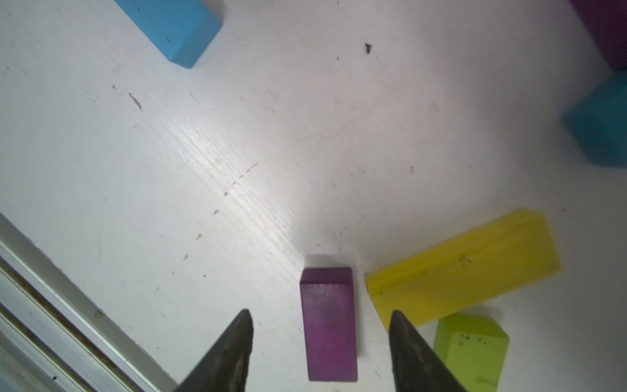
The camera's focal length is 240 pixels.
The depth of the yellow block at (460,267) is 4.6 inches.
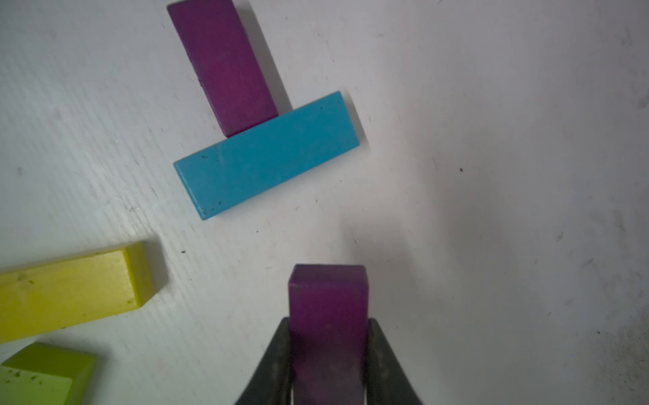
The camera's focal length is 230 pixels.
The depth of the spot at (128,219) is 4.7 inches.
